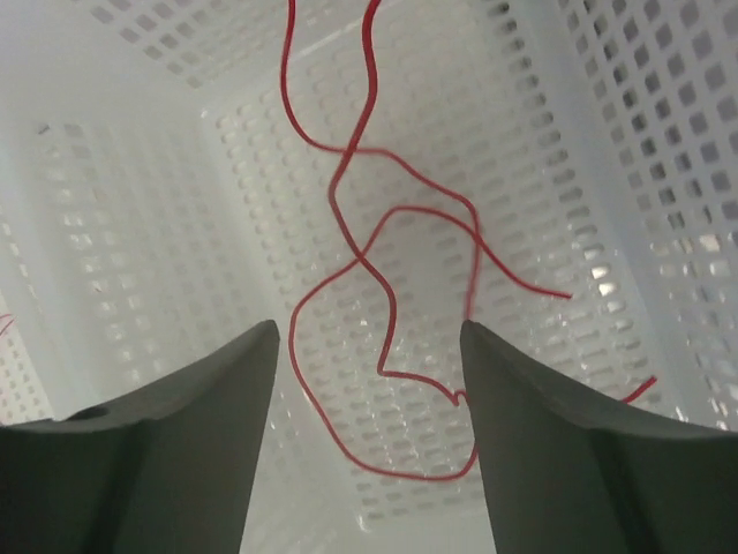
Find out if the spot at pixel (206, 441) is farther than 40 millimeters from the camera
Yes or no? yes
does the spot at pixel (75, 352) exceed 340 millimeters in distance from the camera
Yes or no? no
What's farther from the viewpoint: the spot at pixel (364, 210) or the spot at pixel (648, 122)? the spot at pixel (364, 210)
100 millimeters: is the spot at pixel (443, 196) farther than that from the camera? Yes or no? yes
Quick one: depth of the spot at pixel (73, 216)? 190 millimeters
